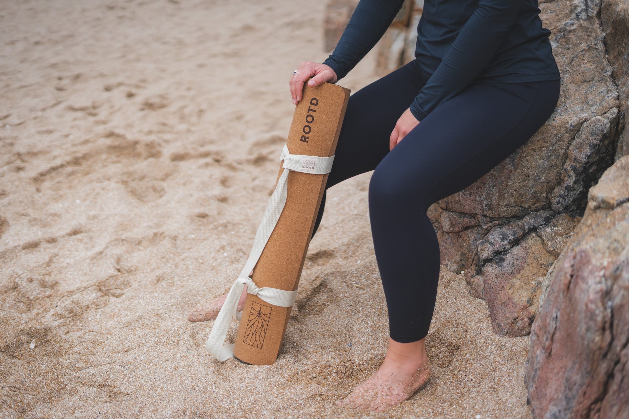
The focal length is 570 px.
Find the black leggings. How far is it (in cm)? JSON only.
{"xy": [426, 172], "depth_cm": 114.4}
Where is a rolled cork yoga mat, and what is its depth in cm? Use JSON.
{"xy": [291, 225], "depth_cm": 134.9}
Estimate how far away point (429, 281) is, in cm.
118.2
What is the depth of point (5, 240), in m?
1.82
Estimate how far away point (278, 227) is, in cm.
135.8
